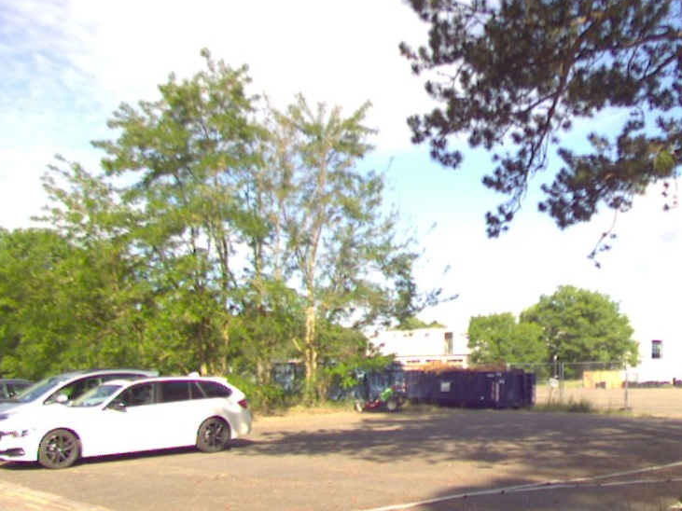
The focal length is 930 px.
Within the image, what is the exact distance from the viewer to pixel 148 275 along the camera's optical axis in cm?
2718

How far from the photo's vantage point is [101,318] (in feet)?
91.4

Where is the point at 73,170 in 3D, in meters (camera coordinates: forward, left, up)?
(27.54, 7.33, 2.23)

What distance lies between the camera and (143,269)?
27.1 m

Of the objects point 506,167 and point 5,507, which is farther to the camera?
point 506,167

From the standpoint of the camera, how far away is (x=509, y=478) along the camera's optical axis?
1223 cm

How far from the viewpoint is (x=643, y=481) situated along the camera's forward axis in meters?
11.3

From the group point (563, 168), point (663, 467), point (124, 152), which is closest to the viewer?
point (663, 467)

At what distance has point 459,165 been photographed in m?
14.1

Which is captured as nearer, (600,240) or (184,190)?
(600,240)

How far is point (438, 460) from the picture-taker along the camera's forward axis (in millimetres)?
14794

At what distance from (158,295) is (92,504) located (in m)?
18.3

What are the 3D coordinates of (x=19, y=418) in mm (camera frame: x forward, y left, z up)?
(16312, 5345, -2687)

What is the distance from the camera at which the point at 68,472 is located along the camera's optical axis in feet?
49.8

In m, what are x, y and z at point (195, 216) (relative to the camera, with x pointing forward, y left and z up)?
(25.33, 3.73, 0.93)

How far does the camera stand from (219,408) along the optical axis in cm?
1778

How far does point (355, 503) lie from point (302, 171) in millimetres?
18781

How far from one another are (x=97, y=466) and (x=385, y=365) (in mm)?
14779

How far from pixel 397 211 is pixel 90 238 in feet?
36.2

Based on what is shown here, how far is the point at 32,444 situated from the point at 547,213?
909 centimetres

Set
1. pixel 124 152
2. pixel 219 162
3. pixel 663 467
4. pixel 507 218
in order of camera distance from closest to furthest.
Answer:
pixel 663 467 → pixel 507 218 → pixel 219 162 → pixel 124 152

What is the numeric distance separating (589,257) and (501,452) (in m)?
3.50
